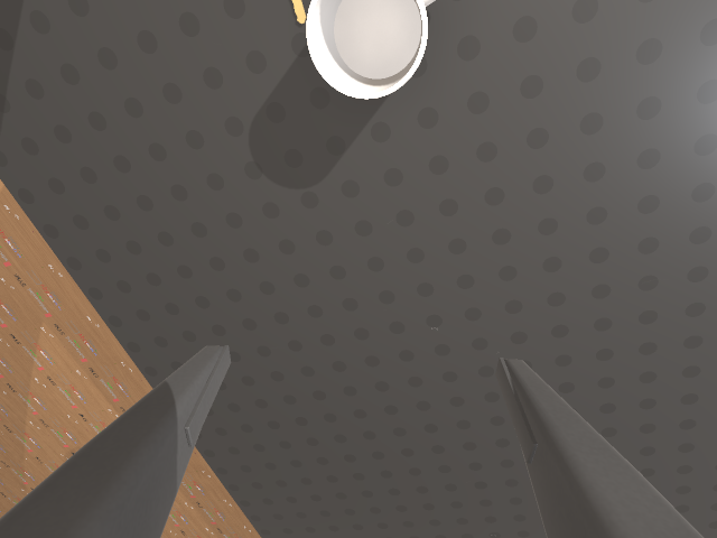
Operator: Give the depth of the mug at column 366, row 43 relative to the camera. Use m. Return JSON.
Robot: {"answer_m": 0.308}
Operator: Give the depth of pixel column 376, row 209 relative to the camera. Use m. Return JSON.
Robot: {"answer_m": 0.376}
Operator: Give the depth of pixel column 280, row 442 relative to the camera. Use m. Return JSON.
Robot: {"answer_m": 0.556}
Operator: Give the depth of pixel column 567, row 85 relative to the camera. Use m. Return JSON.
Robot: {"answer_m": 0.310}
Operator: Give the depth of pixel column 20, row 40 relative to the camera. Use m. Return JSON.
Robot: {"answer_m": 0.340}
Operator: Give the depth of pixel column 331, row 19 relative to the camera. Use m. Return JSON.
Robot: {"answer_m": 0.289}
